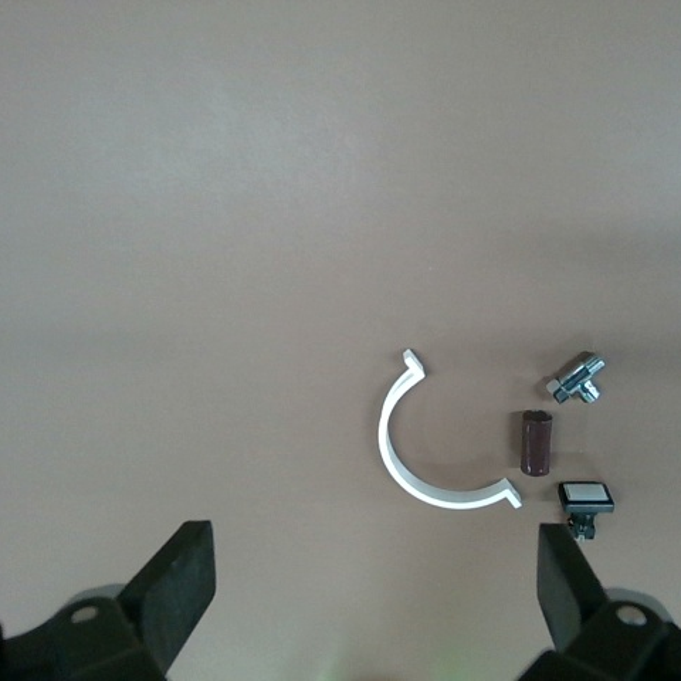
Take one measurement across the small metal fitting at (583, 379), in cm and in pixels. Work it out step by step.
Actual span ≈ 5.6 cm
Opposite edges: (562, 401), (603, 360)
Span in pixels = √((603 − 562)² + (401 − 360)²) = 58 px
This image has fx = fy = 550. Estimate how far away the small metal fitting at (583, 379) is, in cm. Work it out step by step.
Depth = focal length × actual span / span in pixels = 550 × 5.6 / 58 = 53.1 cm
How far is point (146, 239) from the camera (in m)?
0.53
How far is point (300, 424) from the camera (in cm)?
57.6
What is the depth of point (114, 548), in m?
0.63
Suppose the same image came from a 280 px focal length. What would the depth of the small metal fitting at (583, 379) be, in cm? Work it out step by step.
Depth = focal length × actual span / span in pixels = 280 × 5.6 / 58 = 27.0 cm
